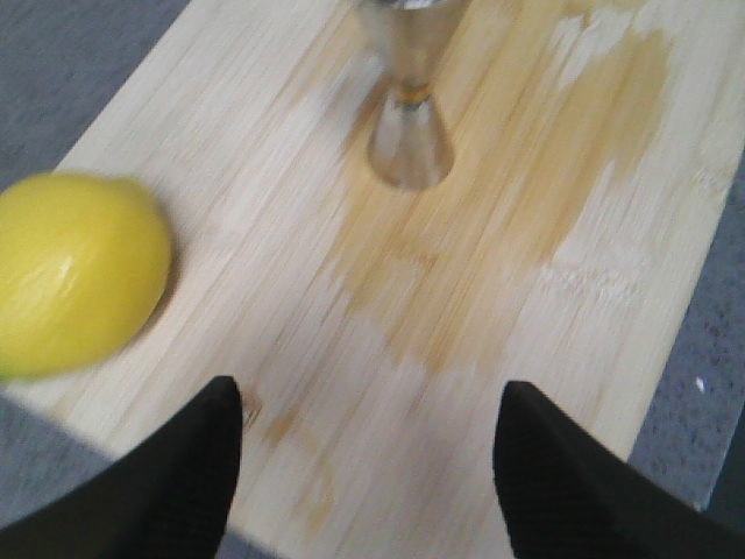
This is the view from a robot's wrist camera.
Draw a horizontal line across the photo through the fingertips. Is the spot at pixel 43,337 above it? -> yes
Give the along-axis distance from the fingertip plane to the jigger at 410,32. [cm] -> 9.6
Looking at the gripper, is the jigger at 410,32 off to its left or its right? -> right
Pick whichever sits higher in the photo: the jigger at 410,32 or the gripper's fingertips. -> the jigger at 410,32
